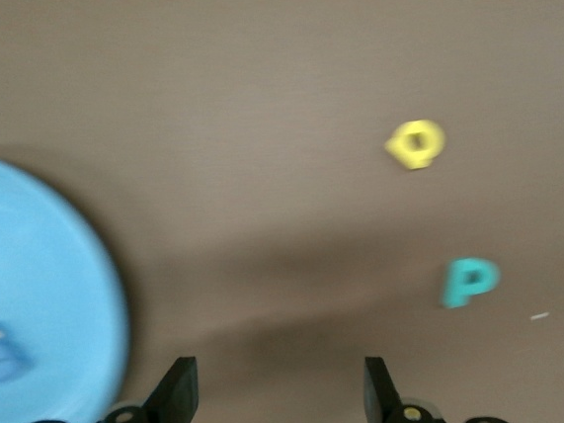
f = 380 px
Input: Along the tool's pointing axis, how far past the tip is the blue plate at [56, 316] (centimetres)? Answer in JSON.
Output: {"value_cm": 6.4}
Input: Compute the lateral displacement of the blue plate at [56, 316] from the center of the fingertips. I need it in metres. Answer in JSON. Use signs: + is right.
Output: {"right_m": -0.139}
